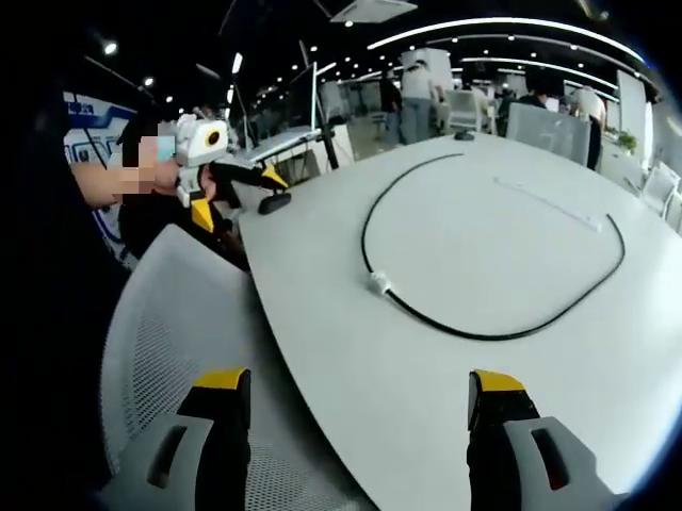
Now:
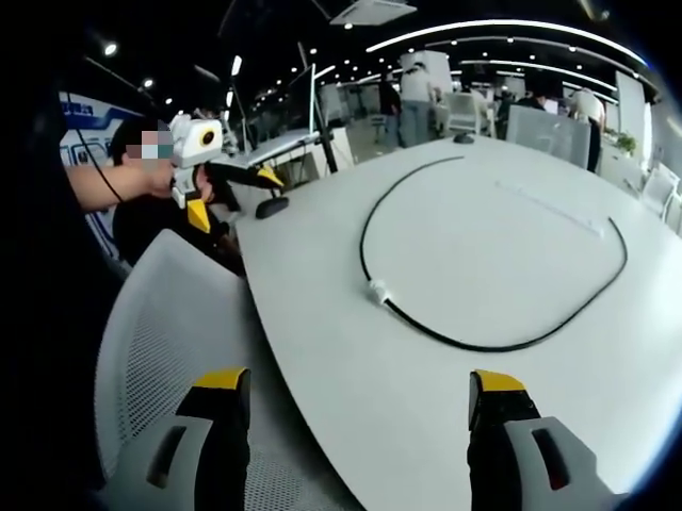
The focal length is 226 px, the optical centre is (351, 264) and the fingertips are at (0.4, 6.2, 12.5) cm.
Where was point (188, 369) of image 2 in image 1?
[193, 364]
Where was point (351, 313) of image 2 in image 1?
[353, 304]
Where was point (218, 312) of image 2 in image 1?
[222, 307]
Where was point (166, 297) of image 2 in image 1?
[170, 293]
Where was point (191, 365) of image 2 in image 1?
[196, 360]
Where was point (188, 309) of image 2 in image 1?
[192, 303]
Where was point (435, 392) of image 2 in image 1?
[436, 379]
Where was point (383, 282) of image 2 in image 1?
[383, 273]
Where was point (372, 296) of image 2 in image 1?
[374, 287]
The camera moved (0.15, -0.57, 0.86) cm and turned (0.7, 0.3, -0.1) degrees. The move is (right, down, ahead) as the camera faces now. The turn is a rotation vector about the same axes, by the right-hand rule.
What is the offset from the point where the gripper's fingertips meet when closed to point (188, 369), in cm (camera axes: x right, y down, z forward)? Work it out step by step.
Same point in image 1: (193, 364)
Lens distortion: too large to triangulate
Estimated depth: about 17.4 cm
Right of the camera: about -17.4 cm
Down from the camera: about 11.2 cm
Offset = (right, down, depth) - fingertips = (-17.4, 11.2, 17.4) - (0.4, 6.2, 12.5) = (-17.8, 5.0, 4.9) cm
Between the fingers? no
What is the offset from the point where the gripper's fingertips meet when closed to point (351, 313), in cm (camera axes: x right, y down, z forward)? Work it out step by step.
Same point in image 1: (353, 304)
Lens distortion: small
With the camera's turn undone = (353, 304) rotated by (-0.7, -0.3, 0.1) degrees = (352, 307)
Shift in y = 307 - 313 = -6 px, too small to triangulate
Estimated depth: about 26.8 cm
Right of the camera = (x - centre x) * depth / focal length = (351 - 351) * 26.8 / 226 = 0.0 cm
Down from the camera = (y - centre y) * depth / focal length = (313 - 264) * 26.8 / 226 = 5.8 cm
Offset = (right, down, depth) - fingertips = (0.0, 5.8, 26.8) - (0.4, 6.2, 12.5) = (-0.4, -0.4, 14.3) cm
Between the fingers? no
